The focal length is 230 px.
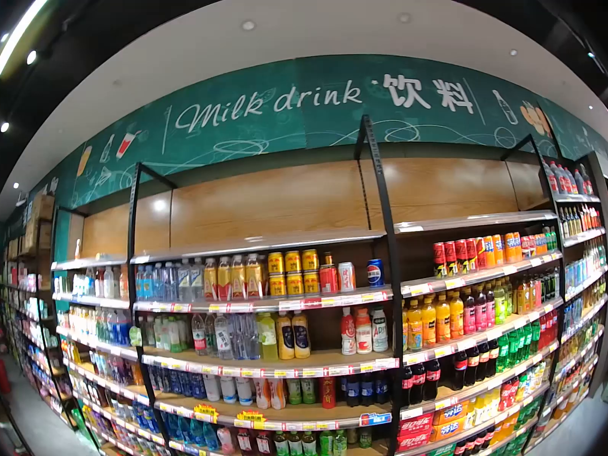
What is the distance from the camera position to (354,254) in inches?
41.48

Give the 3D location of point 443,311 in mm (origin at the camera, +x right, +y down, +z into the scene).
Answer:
(565, 329, 779)

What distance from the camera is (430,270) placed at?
2.668ft

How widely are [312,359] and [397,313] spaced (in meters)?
0.386

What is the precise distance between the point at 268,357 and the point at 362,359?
1.308ft

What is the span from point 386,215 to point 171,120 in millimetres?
1511

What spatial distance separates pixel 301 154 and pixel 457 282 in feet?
3.411

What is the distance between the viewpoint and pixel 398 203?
1.240 metres

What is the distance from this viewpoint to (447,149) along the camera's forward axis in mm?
1315

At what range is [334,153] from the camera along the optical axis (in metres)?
1.314

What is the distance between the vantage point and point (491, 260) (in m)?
0.771

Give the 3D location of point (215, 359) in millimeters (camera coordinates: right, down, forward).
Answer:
(-398, 589, 879)

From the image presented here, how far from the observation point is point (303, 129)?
121.3 cm

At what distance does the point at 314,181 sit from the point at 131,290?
1.159 meters

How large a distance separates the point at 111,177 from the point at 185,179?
0.704 meters

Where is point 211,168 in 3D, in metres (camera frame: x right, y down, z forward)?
(-0.561, -0.367, 1.321)

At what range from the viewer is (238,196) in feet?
4.392

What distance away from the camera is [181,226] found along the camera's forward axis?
1.313 metres
